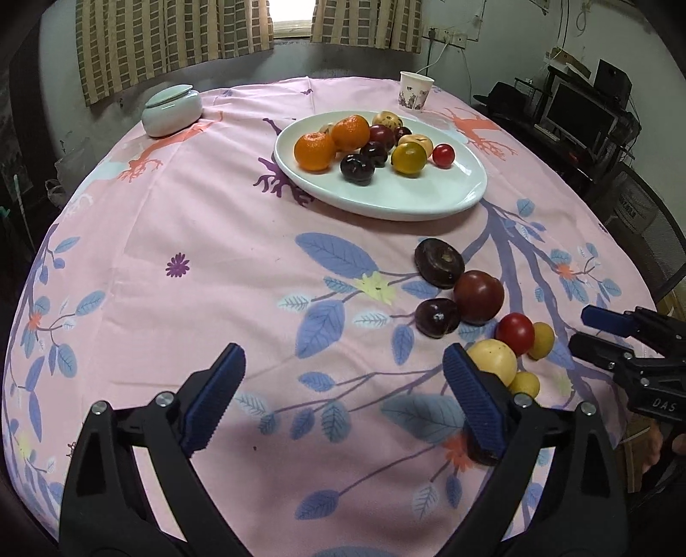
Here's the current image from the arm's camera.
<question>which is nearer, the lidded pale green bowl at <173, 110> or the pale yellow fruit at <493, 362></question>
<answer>the pale yellow fruit</answer>
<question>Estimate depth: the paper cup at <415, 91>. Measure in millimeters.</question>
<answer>427 mm</answer>
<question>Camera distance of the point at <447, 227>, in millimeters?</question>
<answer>250 mm</answer>
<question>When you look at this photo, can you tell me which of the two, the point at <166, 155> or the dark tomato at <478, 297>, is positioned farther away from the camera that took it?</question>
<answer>the point at <166, 155></answer>
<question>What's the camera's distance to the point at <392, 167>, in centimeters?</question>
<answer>30 cm</answer>
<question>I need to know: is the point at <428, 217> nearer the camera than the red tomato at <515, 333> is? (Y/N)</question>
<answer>N</answer>
